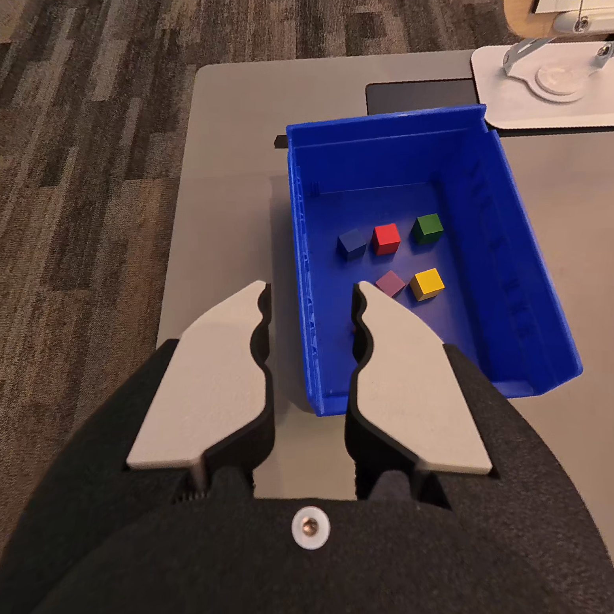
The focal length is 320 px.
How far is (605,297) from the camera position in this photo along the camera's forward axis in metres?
0.35

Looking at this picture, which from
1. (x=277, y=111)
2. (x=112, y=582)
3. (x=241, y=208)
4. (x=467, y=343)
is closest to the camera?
(x=112, y=582)

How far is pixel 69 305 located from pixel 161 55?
1.36 m

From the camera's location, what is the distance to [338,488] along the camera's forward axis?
31.4 cm

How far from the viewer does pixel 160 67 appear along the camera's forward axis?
1.61 meters

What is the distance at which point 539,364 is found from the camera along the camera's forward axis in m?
0.28

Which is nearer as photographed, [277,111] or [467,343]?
[467,343]

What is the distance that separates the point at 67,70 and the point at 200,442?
235.7 cm

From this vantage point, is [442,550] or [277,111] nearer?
[442,550]

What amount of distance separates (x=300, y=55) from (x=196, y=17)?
665 mm

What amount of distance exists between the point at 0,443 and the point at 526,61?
1.66 metres

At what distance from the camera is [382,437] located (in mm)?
67

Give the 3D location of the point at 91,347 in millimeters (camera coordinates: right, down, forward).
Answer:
(-758, 137, 1143)

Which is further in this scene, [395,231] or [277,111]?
[277,111]

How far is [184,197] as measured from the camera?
0.44 meters

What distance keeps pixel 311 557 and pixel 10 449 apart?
1445 mm

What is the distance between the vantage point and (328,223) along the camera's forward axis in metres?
0.41

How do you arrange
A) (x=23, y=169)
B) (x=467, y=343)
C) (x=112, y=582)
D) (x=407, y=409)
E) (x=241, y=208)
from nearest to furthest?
(x=112, y=582), (x=407, y=409), (x=467, y=343), (x=241, y=208), (x=23, y=169)

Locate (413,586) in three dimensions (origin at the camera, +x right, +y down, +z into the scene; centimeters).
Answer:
(1.5, 3.8, 4.4)

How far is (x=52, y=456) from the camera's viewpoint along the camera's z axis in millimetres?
1034

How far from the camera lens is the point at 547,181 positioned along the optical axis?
16.11 inches

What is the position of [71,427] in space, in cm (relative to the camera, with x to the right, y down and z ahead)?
(-76.2, 38.8, 106.0)
